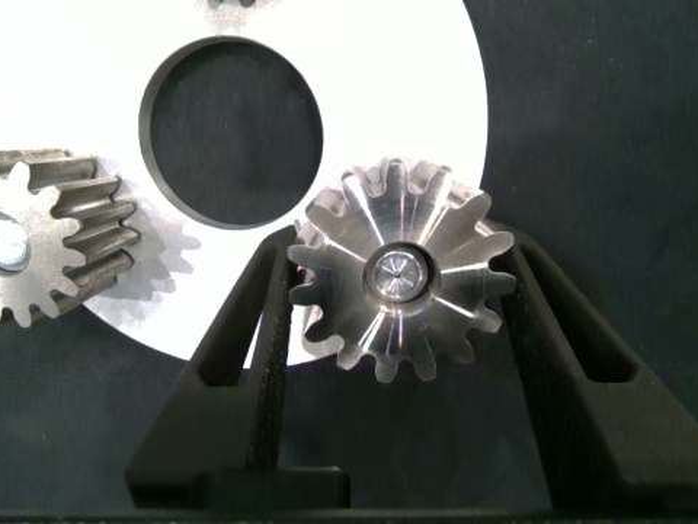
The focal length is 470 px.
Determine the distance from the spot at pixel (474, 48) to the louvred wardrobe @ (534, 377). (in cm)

I can't tell, because I don't see any louvred wardrobe.

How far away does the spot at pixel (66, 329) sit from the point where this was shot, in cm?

15.6 centimetres

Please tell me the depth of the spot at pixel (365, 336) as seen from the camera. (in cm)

10.1 centimetres

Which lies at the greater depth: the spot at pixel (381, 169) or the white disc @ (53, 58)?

The white disc @ (53, 58)

